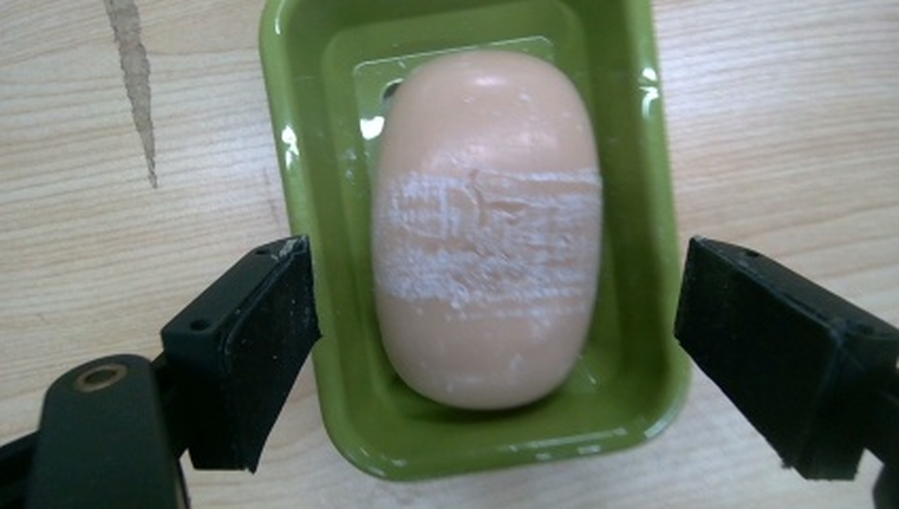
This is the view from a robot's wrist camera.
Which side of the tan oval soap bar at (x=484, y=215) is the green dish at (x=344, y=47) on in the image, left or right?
Left
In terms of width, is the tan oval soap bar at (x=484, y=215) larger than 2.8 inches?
No
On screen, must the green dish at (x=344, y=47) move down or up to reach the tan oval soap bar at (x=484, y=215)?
Down
